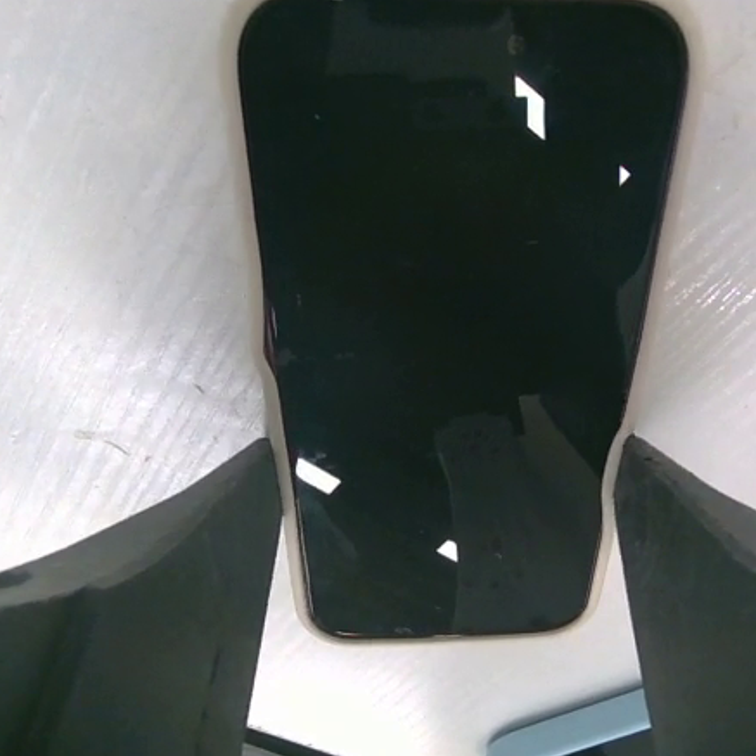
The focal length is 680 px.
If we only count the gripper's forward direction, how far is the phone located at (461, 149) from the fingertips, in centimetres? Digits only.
1.8
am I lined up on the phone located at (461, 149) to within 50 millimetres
No.
